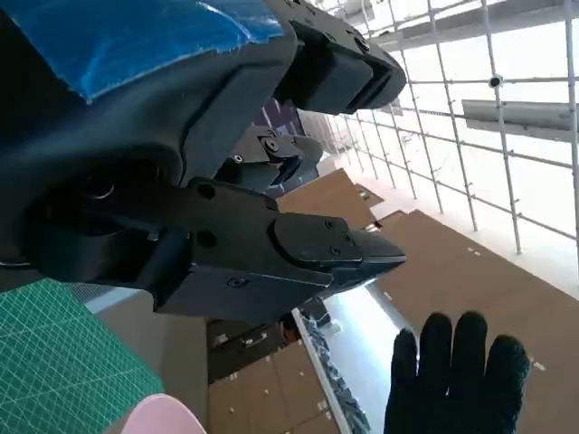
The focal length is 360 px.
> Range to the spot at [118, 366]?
approximately 44.5 centimeters
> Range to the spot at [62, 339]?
approximately 36.9 centimeters
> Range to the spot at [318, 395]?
approximately 202.0 centimeters
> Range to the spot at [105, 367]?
approximately 41.7 centimeters
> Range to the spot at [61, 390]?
approximately 33.3 centimeters
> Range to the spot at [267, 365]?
approximately 236.3 centimeters
